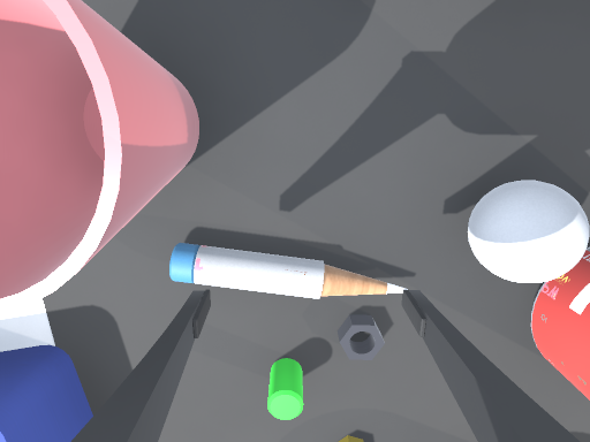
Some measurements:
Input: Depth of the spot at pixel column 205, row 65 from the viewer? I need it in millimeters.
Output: The estimated depth of the spot at pixel column 205, row 65 from the camera is 158 mm.
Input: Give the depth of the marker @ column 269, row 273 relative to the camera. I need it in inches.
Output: In this image, the depth of the marker @ column 269, row 273 is roughly 6.5 in.
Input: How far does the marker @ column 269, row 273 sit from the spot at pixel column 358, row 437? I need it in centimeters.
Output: The real-world distance between the spot at pixel column 358, row 437 and the marker @ column 269, row 273 is approximately 11.8 cm.
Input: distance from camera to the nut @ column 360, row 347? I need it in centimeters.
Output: The nut @ column 360, row 347 sits 18.9 cm from the camera.
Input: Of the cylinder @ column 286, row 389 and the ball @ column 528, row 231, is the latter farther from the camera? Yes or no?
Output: No
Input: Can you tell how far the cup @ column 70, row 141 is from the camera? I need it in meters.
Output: The camera is separated from the cup @ column 70, row 141 by 0.152 m.
